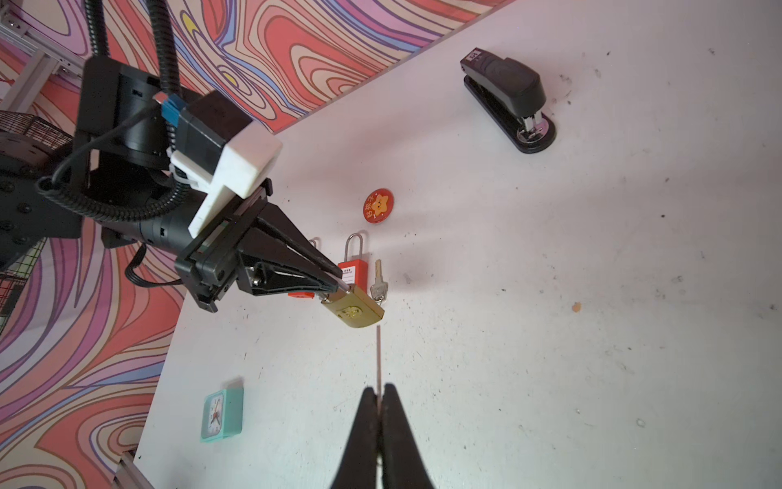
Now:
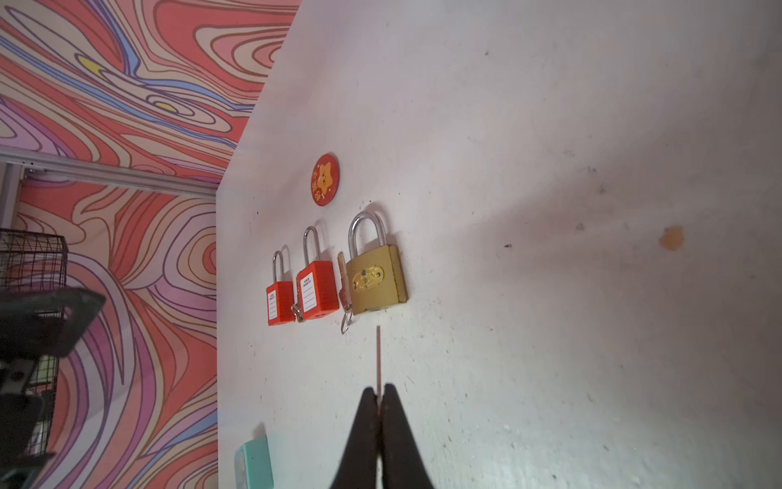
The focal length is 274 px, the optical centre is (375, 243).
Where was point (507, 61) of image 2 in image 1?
[526, 198]
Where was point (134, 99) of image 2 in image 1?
[206, 61]
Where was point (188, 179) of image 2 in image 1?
hidden
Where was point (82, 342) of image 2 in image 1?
[49, 252]
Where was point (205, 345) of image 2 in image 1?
[168, 297]
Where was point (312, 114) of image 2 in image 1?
[377, 154]
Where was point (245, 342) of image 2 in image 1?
[235, 304]
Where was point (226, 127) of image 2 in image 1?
[271, 116]
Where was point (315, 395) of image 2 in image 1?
[320, 357]
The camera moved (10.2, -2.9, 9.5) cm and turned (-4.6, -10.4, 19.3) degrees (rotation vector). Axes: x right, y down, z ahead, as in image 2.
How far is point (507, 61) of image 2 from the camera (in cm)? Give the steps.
In image 1: (526, 198)
Lens distortion: small, but non-square pixels can throw off triangulation
Depth ≈ 14.3 cm
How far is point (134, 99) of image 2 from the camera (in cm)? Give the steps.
In image 1: (206, 61)
Lens distortion: small, but non-square pixels can throw off triangulation
Depth ≈ 51.4 cm
